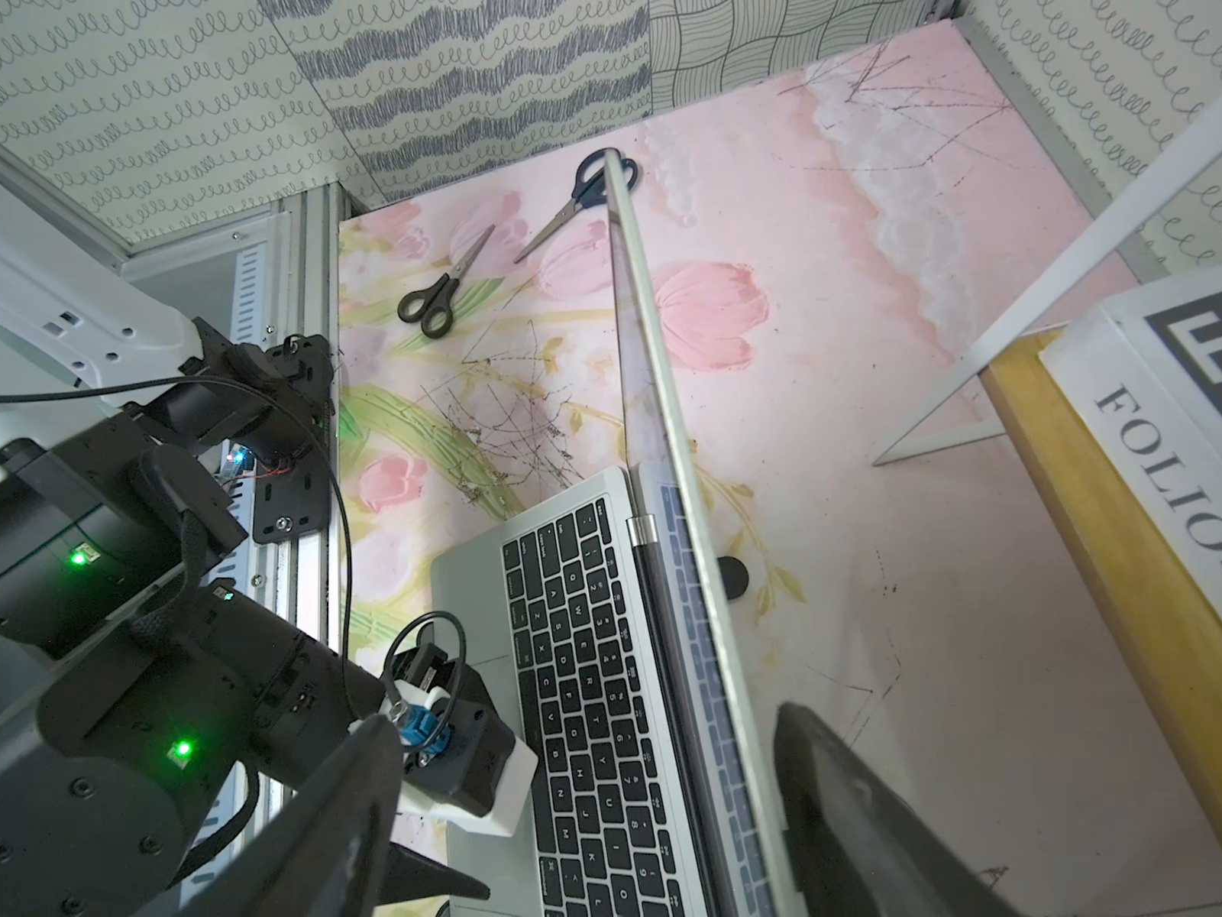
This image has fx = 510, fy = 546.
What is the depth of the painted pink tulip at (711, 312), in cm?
50.1
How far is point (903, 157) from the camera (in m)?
0.50
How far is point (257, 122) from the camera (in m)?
0.55
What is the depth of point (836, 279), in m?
0.47
